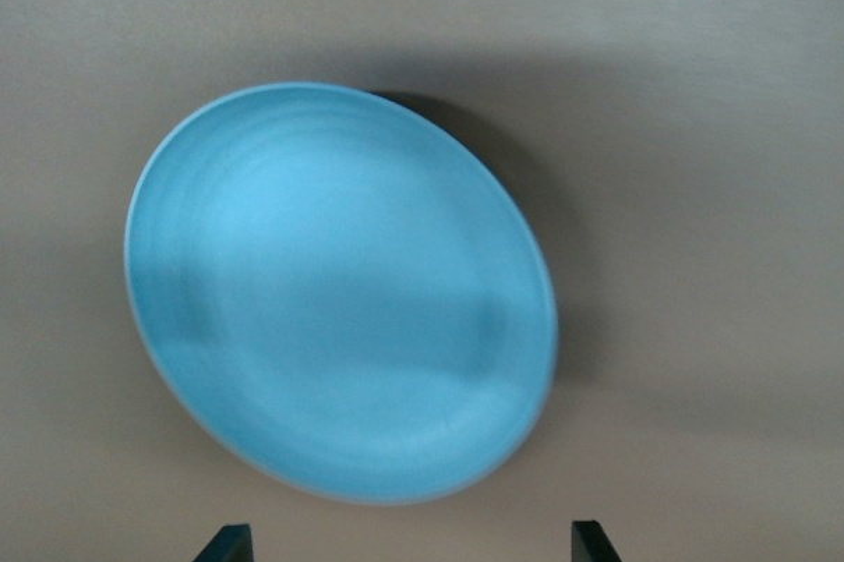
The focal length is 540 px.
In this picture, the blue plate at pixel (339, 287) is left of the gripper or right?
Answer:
left
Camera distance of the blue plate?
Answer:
9.9 inches
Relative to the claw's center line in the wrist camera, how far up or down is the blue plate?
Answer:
up 2.8 inches
